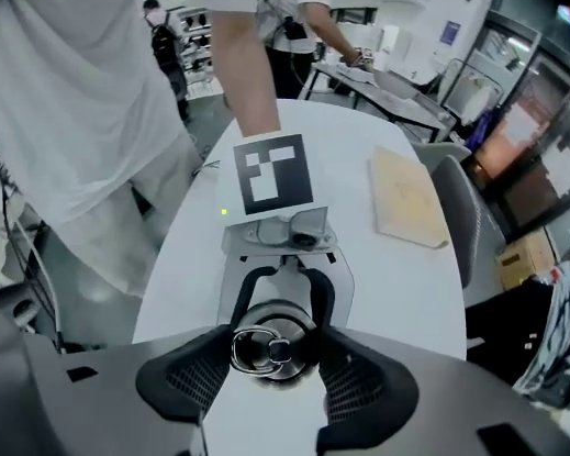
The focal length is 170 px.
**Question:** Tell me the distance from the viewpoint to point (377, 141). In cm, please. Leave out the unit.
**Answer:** 46

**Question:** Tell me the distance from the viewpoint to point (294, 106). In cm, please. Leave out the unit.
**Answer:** 55

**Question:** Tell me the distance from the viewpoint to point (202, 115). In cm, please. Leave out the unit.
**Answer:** 202

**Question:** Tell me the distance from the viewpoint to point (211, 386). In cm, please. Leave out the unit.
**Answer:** 6

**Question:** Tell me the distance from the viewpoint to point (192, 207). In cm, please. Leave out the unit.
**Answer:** 29

